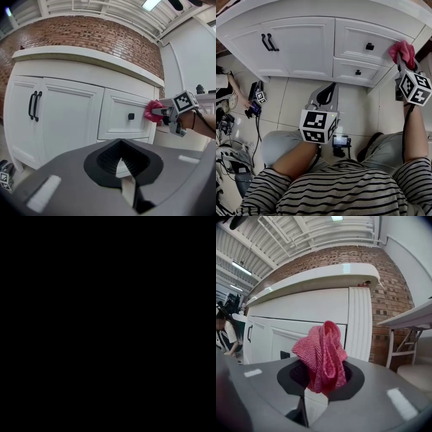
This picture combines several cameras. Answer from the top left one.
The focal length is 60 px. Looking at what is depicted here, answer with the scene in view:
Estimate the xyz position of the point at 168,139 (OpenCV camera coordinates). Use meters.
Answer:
(0.576, 0.323, 0.435)

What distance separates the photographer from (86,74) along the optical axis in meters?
0.257

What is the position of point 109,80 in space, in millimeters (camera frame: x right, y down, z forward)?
(4, -122, 276)

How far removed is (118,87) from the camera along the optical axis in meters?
0.283

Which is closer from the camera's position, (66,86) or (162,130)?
(66,86)

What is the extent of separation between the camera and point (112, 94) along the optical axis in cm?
27.8

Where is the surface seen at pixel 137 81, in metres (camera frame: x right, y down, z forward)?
(0.153, -0.140, 0.304)

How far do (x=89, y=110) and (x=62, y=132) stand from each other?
0.478ft

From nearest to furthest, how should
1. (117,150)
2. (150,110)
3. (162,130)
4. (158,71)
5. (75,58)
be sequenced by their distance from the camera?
(117,150) → (75,58) → (150,110) → (162,130) → (158,71)

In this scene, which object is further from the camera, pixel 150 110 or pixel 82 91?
pixel 150 110

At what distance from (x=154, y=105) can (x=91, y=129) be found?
312 mm

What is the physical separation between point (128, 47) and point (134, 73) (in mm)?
992

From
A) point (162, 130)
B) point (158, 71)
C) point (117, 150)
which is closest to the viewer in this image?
point (117, 150)

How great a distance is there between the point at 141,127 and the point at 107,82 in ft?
0.948

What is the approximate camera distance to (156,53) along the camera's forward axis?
0.929m

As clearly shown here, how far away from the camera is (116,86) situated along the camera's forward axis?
282 millimetres

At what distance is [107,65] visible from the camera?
258mm

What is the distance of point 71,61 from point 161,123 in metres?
1.272

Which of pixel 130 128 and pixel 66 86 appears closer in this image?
pixel 66 86

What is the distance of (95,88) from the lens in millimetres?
264

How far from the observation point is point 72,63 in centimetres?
24.4

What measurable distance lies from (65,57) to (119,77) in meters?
0.261

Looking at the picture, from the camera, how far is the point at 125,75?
0.953 ft
